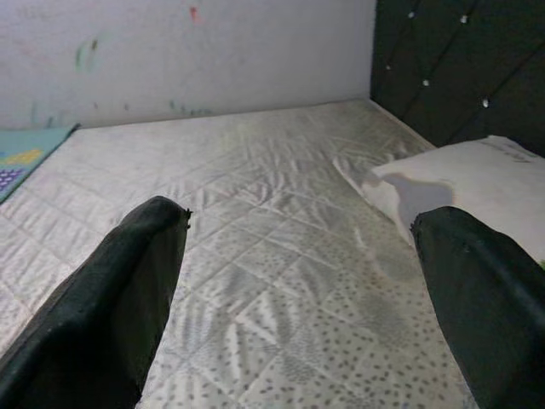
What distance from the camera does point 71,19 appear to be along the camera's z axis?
1.265m

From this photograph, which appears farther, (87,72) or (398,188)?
(87,72)

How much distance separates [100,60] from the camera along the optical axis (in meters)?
1.339

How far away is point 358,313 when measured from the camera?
0.573m

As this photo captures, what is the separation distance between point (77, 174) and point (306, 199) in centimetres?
72.0

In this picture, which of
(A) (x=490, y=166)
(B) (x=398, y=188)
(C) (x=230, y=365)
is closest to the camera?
(C) (x=230, y=365)

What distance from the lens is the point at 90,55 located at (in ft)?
4.361

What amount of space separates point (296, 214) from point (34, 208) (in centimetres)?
69.2

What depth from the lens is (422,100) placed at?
1.106m

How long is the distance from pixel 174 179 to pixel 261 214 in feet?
1.051

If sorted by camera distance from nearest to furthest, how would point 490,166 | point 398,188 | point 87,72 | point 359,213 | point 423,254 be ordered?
point 423,254 → point 490,166 → point 398,188 → point 359,213 → point 87,72

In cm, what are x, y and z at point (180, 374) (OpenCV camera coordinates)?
(-13.2, 24.8, 49.8)

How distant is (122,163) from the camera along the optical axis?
44.04 inches

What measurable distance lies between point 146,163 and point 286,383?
33.23 inches

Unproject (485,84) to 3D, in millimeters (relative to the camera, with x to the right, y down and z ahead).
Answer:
(517, -282, 845)

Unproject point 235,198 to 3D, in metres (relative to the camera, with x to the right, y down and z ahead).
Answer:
(-0.097, -0.007, 0.897)

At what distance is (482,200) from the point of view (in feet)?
1.826

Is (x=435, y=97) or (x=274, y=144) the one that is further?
(x=274, y=144)

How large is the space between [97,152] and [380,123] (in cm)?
100.3

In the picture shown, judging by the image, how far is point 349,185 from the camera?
92.2 cm

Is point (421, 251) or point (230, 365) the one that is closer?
point (421, 251)

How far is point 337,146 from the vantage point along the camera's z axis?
3.684 feet

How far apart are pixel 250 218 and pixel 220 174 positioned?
0.252m
